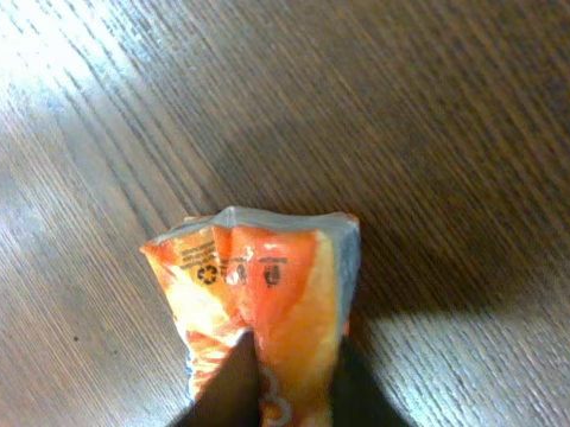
How far away from the viewer does the surface at [375, 285] sit? Measure in cm. Return JSON.
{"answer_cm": 9.8}
In this picture, how far from the camera is the surface at [567, 271]? Measure in cm. Return JSON.
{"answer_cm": 8.0}
The surface at [417, 154] and the surface at [57, 83]: which one is nearer to the camera? Return JSON.
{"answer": "surface at [417, 154]"}
